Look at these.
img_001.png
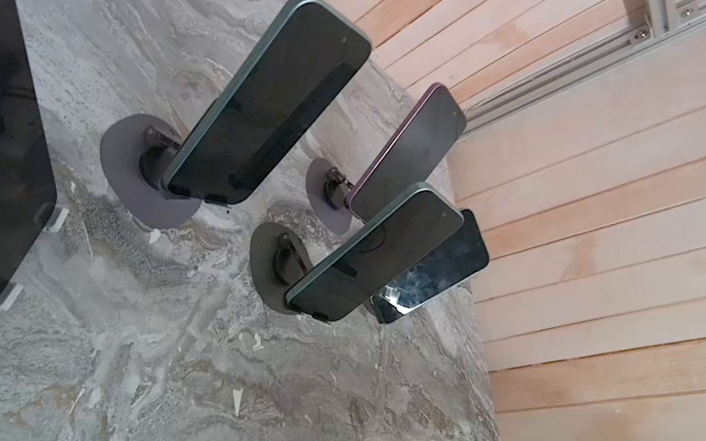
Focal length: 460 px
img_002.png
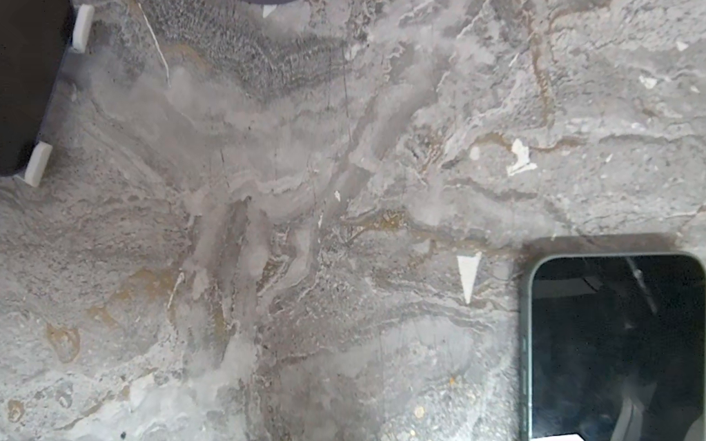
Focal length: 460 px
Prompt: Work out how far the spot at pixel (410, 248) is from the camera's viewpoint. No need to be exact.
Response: 19 centimeters.

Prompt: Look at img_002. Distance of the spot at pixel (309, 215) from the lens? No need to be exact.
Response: 19 centimeters.

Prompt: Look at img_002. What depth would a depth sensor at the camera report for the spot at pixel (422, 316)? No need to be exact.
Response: 19 centimeters.

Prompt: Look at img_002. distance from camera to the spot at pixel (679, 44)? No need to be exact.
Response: 21 centimeters.

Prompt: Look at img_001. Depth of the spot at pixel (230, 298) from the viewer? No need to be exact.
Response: 37 centimeters.

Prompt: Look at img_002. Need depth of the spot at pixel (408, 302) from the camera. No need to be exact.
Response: 19 centimeters.

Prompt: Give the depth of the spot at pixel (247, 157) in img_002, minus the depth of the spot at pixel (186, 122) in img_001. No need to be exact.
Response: -20 centimeters.

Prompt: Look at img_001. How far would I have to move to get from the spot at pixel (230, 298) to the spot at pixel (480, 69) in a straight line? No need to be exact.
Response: 66 centimeters.

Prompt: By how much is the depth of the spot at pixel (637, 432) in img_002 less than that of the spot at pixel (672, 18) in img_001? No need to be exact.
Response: 57 centimeters.

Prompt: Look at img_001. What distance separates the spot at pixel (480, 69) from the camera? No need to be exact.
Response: 86 centimeters.

